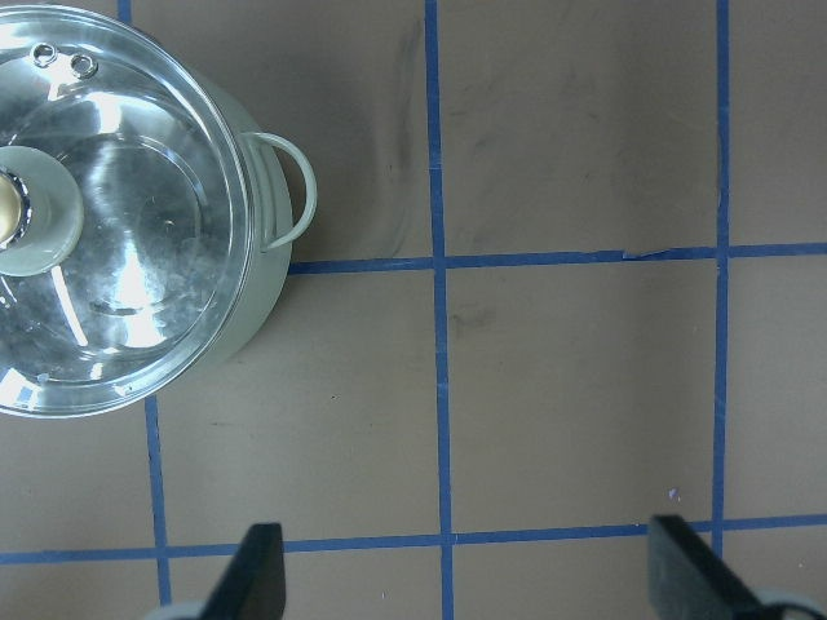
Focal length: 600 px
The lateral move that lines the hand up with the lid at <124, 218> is 19.6 cm to the left.
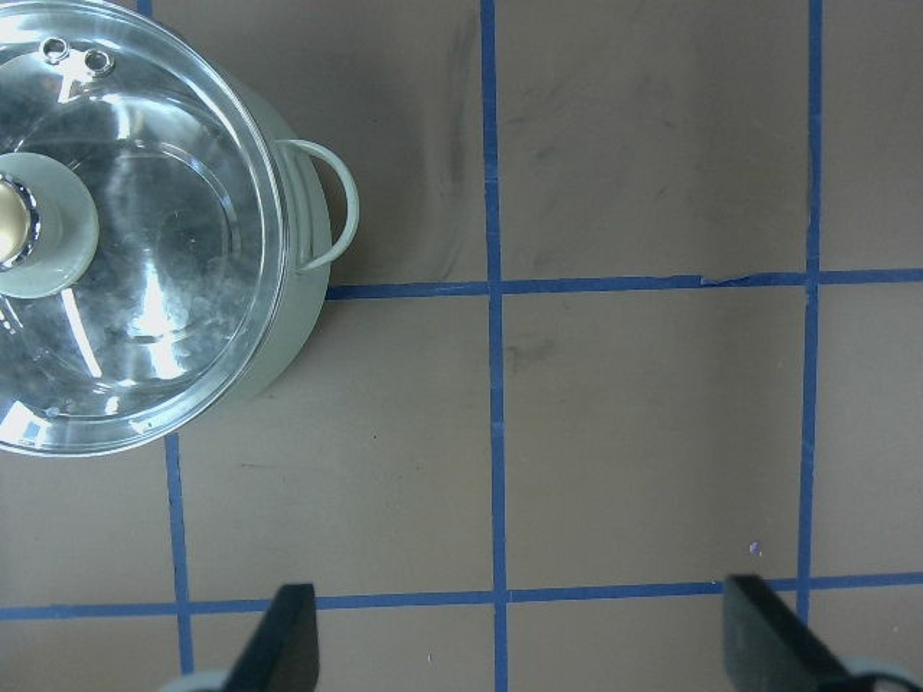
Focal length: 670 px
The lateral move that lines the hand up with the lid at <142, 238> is 18.6 cm to the left.
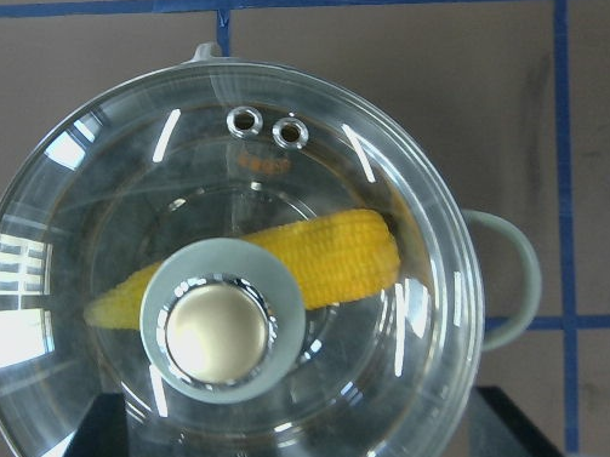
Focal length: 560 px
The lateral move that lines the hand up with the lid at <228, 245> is 2.2 cm to the left.
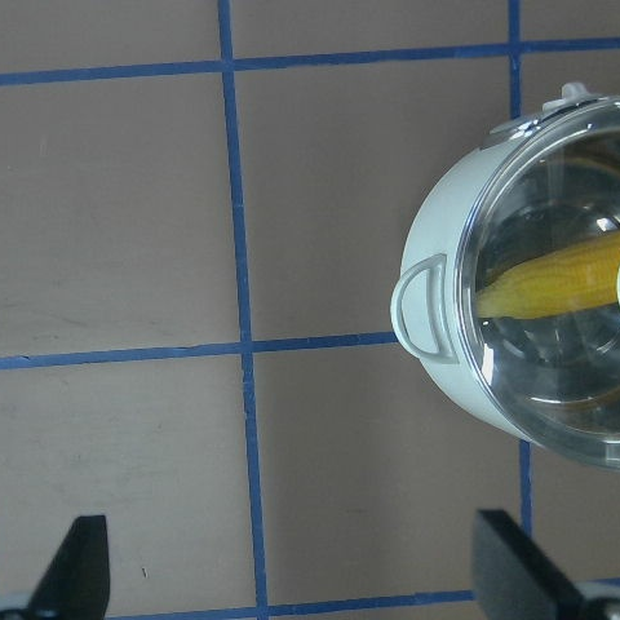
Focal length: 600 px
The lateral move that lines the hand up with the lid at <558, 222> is 23.7 cm to the right.
